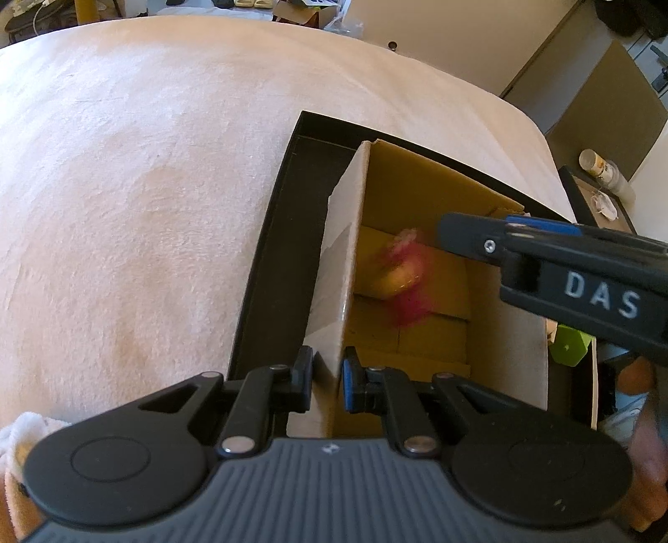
From where the camera stands, is the surface at (274, 72) or the box @ (401, 183) closer?
Answer: box @ (401, 183)
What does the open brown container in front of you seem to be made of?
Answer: Cardboard
From the camera, how far is the spot @ (276, 267) (cm)? Round it. Digits only.
Answer: 24
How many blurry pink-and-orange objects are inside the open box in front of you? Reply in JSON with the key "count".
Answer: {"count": 1}
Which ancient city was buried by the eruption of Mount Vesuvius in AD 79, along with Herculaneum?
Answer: Pompeii
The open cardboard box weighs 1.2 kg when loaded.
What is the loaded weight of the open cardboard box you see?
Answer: The loaded cardboard box weighs 1.2 kg.
Camera-wise, the surface at (66, 326) or the surface at (196, 143), which is closer?
Answer: surface at (66, 326)
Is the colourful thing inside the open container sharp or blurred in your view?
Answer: It is blurred, as if it were moving.
